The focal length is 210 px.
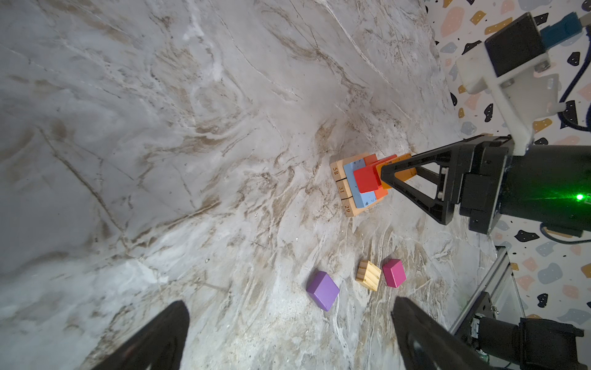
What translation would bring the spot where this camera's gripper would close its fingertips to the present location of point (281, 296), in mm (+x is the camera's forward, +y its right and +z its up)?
(141, -13, -57)

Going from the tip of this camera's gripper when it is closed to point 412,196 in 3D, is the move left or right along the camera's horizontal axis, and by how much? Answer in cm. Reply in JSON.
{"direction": "right", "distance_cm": 12.2}

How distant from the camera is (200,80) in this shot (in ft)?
0.739

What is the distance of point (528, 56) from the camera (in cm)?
14.9

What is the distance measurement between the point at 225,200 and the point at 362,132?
9.95 inches

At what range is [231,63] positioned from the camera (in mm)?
247

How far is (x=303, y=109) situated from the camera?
0.293m

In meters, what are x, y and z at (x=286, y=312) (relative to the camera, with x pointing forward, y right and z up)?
(0.235, -0.009, -0.125)

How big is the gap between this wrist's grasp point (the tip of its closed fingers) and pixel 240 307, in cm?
14.0

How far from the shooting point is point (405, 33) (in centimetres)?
48.9

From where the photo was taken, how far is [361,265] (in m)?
0.300

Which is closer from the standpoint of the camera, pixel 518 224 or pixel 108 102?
pixel 108 102

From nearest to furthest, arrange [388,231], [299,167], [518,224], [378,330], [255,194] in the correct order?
1. [255,194]
2. [299,167]
3. [378,330]
4. [388,231]
5. [518,224]

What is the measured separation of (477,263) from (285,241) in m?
0.529

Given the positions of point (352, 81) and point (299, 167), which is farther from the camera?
point (352, 81)

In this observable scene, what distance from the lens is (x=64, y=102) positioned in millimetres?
167

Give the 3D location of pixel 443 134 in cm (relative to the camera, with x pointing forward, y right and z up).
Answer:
(51.4, 36.6, 13.5)

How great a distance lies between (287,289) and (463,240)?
46.9cm

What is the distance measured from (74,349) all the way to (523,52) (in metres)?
0.376

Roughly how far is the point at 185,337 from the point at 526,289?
2.934 feet

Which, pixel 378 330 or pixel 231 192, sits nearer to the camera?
pixel 231 192

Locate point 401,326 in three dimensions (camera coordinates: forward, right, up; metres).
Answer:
(0.086, 0.045, -0.051)

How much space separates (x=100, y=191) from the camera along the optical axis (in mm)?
170

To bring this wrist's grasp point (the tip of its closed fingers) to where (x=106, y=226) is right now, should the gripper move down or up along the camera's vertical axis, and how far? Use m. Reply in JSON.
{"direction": "up", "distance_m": 0.026}

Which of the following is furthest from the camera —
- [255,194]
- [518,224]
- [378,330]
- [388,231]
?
[518,224]

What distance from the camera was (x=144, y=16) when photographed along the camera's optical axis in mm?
206

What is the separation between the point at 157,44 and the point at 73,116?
3.89 inches
